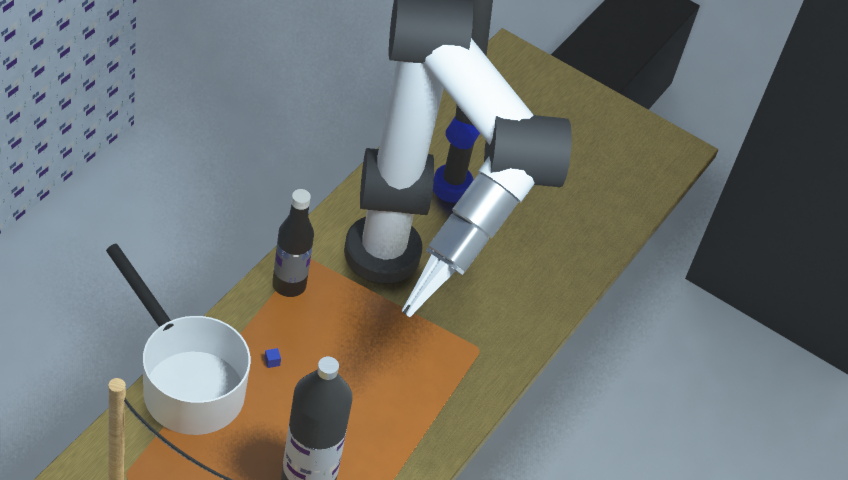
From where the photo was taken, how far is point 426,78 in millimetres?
2524

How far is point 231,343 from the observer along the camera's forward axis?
8.858 feet

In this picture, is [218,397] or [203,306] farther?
[203,306]

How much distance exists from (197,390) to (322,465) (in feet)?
0.976

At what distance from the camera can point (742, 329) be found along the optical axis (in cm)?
412.2

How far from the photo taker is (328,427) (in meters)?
2.438

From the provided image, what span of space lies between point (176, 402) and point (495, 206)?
23.41 inches

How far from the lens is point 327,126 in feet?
14.311

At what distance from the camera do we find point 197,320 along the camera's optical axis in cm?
268.5

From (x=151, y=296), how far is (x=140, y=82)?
1785mm

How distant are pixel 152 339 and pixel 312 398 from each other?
36.7 cm

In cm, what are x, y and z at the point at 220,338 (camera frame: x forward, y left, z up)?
(270.9, 33.4, -16.2)

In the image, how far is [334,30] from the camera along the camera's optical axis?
4605 millimetres

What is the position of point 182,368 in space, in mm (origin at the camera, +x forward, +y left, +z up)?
(2721, 398, -212)

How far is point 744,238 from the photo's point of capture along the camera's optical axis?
13.107ft

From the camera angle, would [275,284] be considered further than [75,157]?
No

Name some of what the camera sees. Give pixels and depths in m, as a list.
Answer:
- cube (272, 358): 2.739 m
- bottle (294, 248): 2.755 m

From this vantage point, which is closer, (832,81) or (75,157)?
(832,81)
